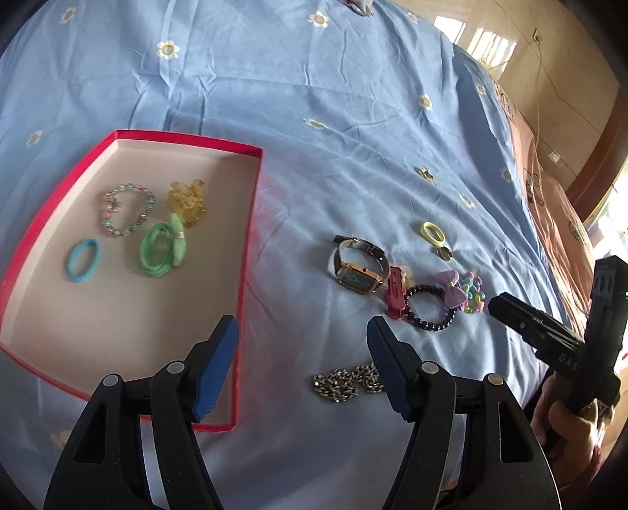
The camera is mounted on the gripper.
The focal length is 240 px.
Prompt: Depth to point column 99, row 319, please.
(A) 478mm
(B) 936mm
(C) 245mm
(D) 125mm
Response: (D)

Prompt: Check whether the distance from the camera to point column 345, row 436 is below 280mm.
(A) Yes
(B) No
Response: (A)

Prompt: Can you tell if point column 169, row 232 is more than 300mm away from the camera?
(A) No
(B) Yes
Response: (A)

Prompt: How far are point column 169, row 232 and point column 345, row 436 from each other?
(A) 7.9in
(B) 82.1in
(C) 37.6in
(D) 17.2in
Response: (A)

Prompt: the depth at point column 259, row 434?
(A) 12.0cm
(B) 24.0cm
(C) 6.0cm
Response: (A)

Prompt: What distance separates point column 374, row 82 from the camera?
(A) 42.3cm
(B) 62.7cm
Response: (A)

